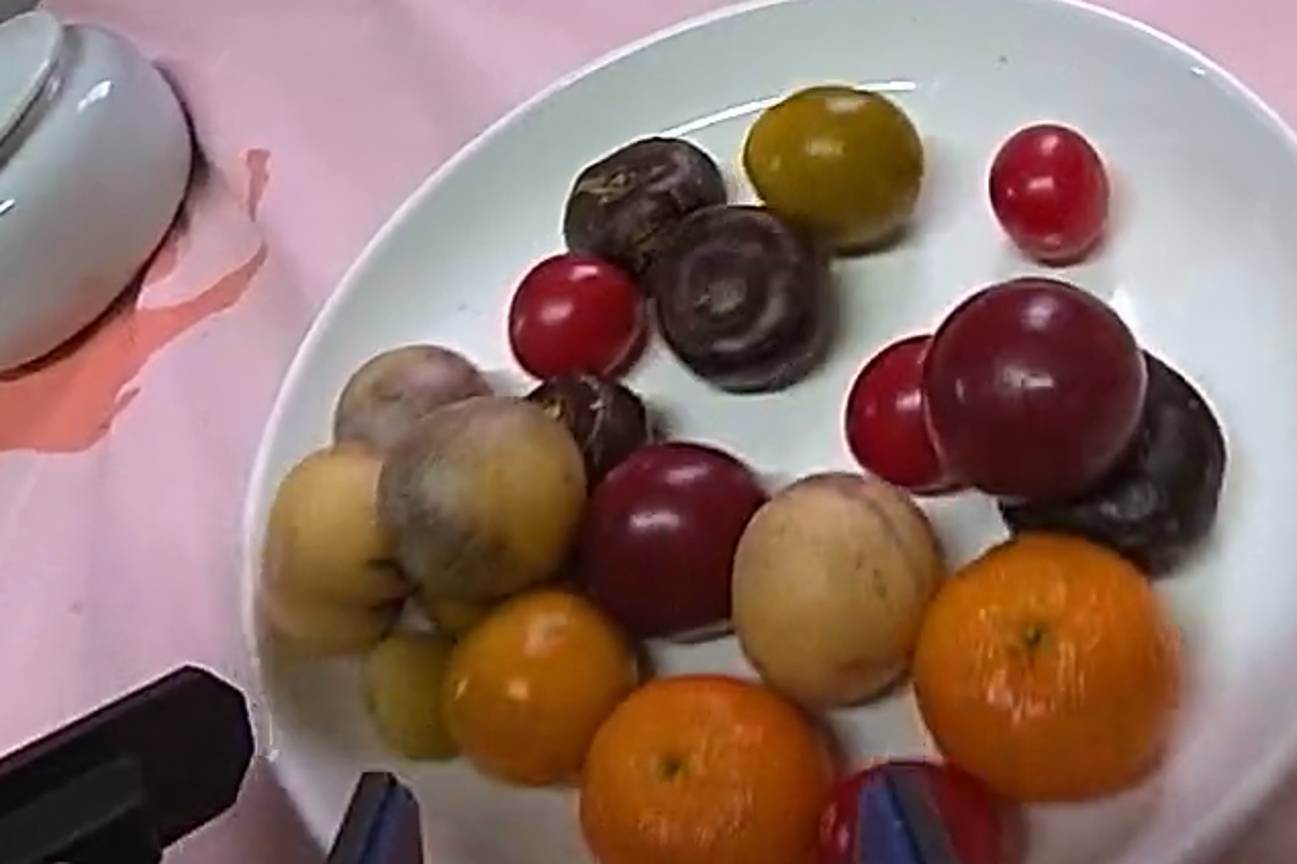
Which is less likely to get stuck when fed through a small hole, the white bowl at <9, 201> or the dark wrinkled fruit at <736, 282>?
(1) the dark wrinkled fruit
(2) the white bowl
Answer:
1
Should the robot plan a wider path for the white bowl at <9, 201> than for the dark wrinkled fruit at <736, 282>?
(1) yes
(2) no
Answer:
1
